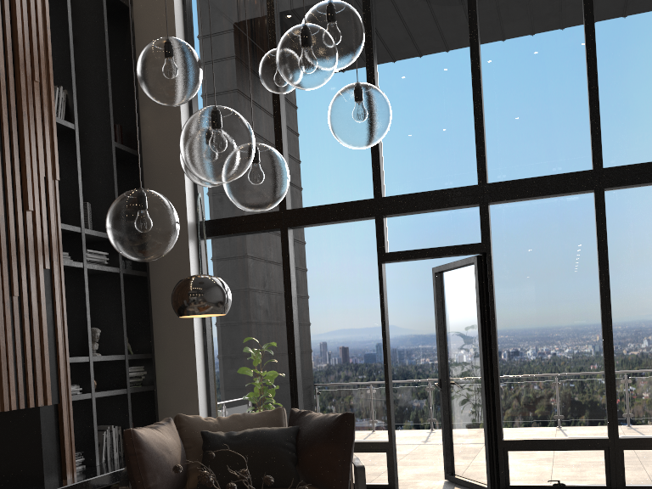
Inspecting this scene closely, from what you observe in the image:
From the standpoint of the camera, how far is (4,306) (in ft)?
15.5

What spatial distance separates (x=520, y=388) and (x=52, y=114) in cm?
414

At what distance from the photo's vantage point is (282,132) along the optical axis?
6.73 m

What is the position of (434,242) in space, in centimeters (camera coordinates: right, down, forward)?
(90, -1, 630)

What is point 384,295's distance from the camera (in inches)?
247

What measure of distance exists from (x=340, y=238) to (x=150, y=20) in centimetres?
266

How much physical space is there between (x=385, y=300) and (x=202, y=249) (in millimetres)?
1784

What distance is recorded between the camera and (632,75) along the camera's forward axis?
6.00 metres

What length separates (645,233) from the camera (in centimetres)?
582

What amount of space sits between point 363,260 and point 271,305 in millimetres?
937

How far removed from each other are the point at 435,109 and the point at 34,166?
10.6 ft

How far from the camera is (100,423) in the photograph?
623 centimetres

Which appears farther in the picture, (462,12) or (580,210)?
(462,12)

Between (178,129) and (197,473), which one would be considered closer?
(197,473)

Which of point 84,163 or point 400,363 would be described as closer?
point 84,163

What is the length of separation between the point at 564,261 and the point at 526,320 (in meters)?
0.54

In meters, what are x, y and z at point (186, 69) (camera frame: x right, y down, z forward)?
(-0.50, -0.61, 2.73)

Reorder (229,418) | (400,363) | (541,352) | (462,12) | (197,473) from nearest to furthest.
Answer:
(197,473), (229,418), (541,352), (462,12), (400,363)

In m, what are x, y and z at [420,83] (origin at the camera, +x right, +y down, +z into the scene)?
(0.78, -1.32, 6.50)

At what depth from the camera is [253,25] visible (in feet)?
23.1

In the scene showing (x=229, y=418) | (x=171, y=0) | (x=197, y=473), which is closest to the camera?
(x=197, y=473)

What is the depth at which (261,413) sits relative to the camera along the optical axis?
5.04 m

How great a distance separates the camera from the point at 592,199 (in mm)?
5970
